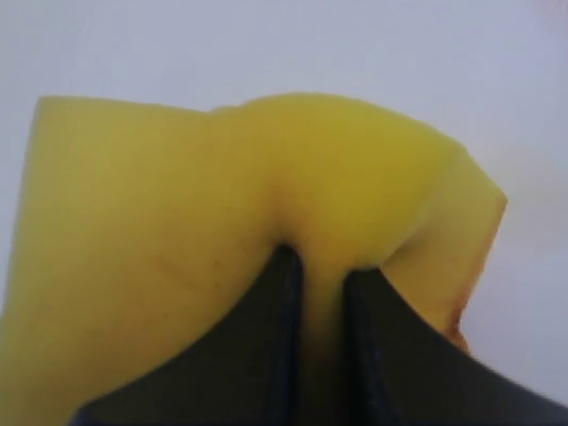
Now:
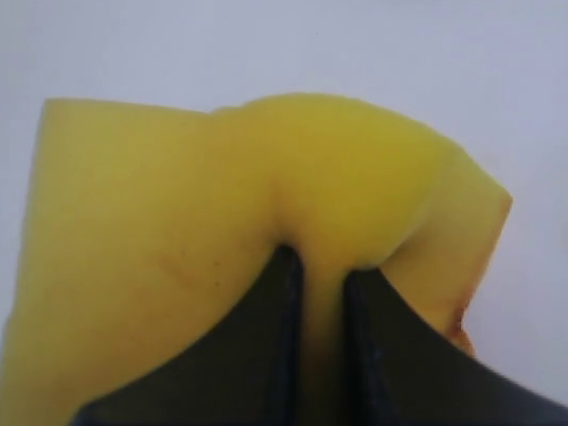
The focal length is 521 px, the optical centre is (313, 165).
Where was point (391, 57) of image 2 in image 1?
[284, 32]
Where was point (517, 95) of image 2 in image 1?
[400, 72]
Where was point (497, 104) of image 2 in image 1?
[382, 80]
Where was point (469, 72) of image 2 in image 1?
[357, 48]
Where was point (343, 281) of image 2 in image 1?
on the gripper
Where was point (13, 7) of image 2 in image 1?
out of view
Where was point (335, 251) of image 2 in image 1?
moved
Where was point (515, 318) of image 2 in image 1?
hidden
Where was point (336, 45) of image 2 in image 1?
[231, 18]
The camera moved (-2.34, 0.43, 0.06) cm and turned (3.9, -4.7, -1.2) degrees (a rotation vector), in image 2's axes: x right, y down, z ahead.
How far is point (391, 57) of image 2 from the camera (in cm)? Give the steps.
Same point in image 1: (284, 32)
Lens distortion: small
Corrected for the turn = (284, 32) rotated by (-3.9, 4.7, 1.2) degrees = (329, 69)
Shift in x = 329 - 391 = -62 px
Pixels from centre = 329 - 313 = 16 px
Depth = (focal length * move right - pixels from centre * move ahead) / shift = (521 * (-2.34) - 16 * 0.06) / (-62) = (-1219.14 - 0.96) / (-62) = -1220.1 / (-62) = 19.7 cm
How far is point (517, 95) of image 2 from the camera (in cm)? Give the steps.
Same point in image 1: (400, 72)
Lens distortion: small
Corrected for the turn = (400, 72) rotated by (-3.9, 4.7, 1.2) degrees = (445, 109)
Shift in x = 445 - 517 = -72 px
Pixels from centre = 445 - 313 = 132 px
Depth = (focal length * move right - pixels from centre * move ahead) / shift = (521 * (-2.34) - 132 * 0.06) / (-72) = (-1219.14 - 7.92) / (-72) = -1227.06 / (-72) = 17.0 cm
